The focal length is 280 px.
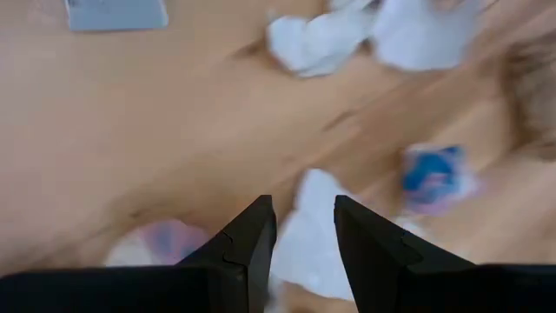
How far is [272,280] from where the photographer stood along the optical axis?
18.3 centimetres

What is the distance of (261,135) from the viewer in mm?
183

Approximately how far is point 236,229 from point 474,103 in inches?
9.69

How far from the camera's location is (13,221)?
0.15 m

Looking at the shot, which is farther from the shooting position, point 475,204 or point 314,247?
point 475,204

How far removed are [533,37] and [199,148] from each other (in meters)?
0.31

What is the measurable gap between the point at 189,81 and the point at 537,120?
280 mm

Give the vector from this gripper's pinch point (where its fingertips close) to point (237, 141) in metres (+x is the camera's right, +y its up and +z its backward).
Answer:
(-0.037, 0.031, -0.069)

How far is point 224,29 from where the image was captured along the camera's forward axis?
0.572 feet

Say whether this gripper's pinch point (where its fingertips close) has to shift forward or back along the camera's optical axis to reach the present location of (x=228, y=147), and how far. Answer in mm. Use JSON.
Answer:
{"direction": "forward", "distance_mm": 67}

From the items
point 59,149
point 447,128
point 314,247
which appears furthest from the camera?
point 447,128

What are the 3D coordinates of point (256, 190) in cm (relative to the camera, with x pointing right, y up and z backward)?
(-1.5, -2.0, -18.2)

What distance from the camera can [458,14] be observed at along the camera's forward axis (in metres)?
0.23

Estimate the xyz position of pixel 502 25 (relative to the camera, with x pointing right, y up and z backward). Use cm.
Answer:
(19.4, 11.7, -24.2)

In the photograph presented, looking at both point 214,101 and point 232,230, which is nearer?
point 232,230

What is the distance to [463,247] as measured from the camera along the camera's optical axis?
235 mm

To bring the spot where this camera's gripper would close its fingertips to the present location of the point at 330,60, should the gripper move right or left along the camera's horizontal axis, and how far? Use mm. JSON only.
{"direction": "right", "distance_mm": 23}

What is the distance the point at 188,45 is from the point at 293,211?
0.12 metres

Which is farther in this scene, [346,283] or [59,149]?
[346,283]

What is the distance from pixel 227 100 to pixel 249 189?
2.27 inches

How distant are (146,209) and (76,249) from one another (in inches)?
1.64

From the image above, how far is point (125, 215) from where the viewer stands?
0.528ft

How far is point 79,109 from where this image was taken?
15.3 centimetres

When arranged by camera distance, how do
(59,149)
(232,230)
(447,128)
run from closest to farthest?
(232,230) < (59,149) < (447,128)

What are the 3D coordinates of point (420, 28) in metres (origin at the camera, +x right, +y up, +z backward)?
(0.105, 0.098, -0.209)

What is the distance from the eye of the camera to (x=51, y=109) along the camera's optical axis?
0.15m

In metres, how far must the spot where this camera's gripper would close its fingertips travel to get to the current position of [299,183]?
0.08
